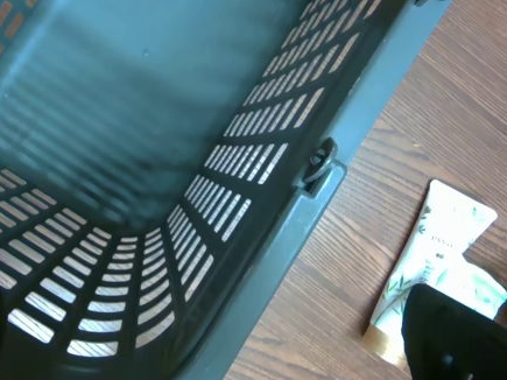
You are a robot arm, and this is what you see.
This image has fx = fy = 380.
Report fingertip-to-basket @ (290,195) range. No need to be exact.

6 cm.

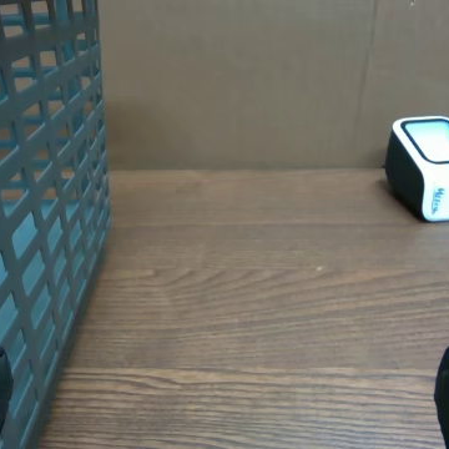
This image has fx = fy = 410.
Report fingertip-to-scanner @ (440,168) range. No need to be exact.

45 cm.

